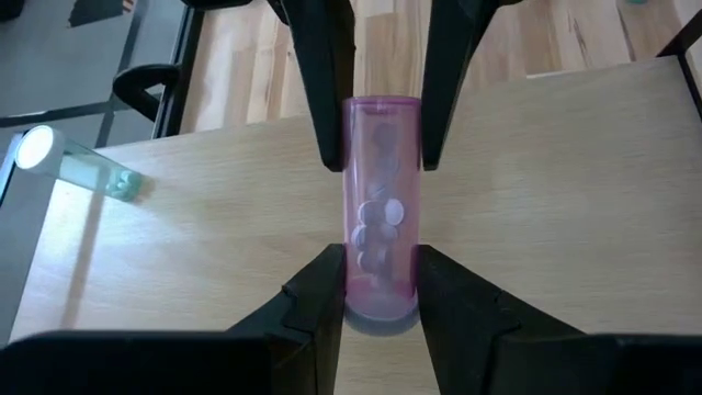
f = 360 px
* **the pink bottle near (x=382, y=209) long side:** 65 millimeters
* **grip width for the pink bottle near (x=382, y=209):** 21 millimeters
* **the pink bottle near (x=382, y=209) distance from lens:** 98 millimeters
